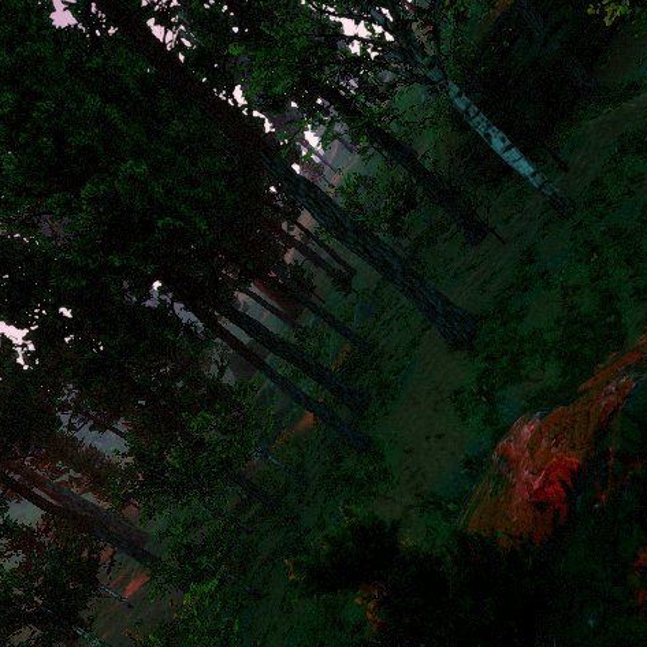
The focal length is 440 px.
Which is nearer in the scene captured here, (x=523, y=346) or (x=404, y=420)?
(x=523, y=346)

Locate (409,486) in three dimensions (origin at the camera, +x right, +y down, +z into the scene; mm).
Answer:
(3196, 5978, 15459)

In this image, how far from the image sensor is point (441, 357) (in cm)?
1878

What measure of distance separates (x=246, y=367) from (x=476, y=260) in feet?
150

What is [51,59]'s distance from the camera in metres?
16.0

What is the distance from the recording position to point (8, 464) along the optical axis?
132 ft

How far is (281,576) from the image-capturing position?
62.1 ft

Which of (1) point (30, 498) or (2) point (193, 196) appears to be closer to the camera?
(2) point (193, 196)

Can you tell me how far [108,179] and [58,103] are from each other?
9.26 ft

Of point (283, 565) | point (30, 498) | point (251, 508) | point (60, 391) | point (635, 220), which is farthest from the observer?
point (60, 391)

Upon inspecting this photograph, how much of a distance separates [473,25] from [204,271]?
24.9m

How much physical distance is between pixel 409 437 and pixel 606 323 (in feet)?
27.2

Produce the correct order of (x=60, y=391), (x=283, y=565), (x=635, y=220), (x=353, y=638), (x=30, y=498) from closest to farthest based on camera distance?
(x=353, y=638) < (x=635, y=220) < (x=283, y=565) < (x=30, y=498) < (x=60, y=391)

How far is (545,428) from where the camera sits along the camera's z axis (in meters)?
7.54

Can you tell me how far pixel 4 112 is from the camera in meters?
15.0

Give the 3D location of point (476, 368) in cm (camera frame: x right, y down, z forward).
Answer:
(586, 175, 1617)

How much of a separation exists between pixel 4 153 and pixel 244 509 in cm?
2628

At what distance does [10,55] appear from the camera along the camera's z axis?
17371mm

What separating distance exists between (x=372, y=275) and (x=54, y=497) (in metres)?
44.9

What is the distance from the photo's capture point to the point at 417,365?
20063 millimetres

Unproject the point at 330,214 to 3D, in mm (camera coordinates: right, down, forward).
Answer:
(335, -4072, 16853)

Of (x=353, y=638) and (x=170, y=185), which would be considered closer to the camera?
(x=353, y=638)

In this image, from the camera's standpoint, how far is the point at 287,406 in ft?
130
